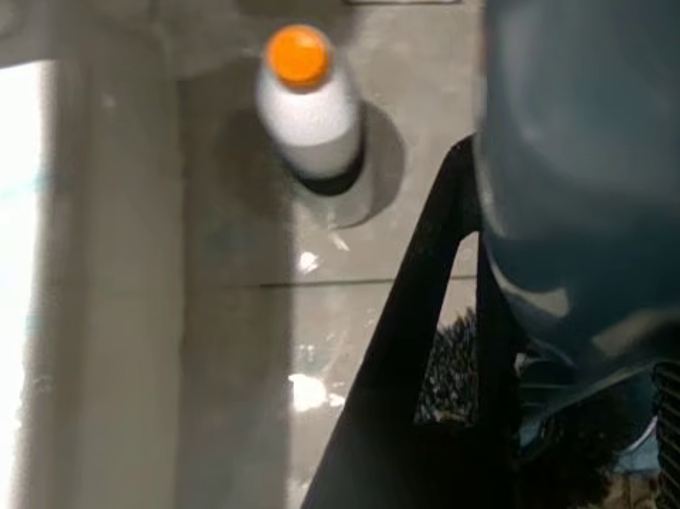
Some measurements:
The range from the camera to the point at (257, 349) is 74.8 centimeters.
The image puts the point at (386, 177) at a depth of 75.6 centimeters.
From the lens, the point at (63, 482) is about 35.6 centimeters away.
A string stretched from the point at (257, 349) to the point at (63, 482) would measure 39.3 centimeters.
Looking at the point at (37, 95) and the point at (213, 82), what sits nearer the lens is the point at (37, 95).
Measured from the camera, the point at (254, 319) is 75.2 centimeters away.
